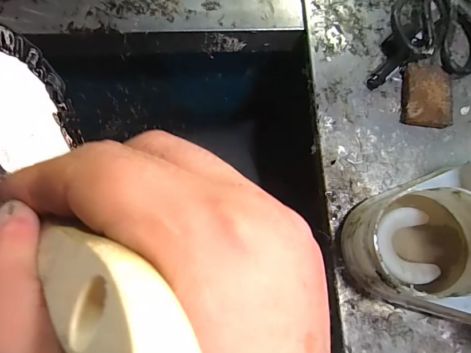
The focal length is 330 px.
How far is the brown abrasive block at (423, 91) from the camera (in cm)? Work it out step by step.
Edge pixels: (425, 63), (425, 127)
Actual span ≈ 6.9 cm
Span in the image = 127 − 63 = 64 px
Depth = focal length × actual span ÷ span in the image = 330 × 6.9 ÷ 64 = 35.6 cm
